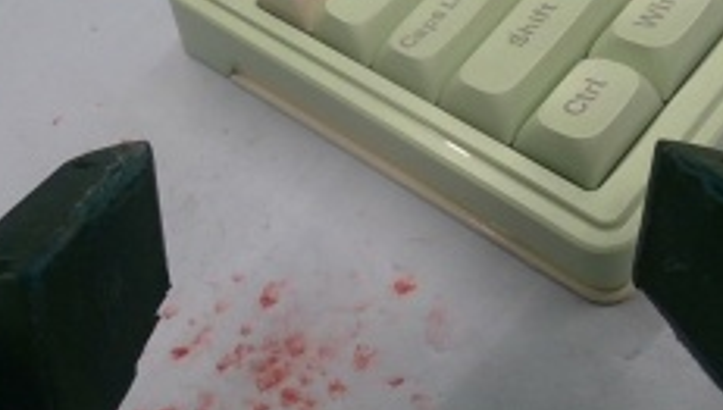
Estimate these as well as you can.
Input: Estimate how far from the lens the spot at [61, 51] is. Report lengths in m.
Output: 0.235 m
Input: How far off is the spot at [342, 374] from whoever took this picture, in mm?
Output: 142 mm
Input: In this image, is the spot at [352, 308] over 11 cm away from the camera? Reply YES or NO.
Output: YES
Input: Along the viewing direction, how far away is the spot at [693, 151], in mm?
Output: 94 mm
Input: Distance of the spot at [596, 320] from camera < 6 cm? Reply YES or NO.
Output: NO
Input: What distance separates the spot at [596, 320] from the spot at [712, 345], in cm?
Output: 4.4 cm
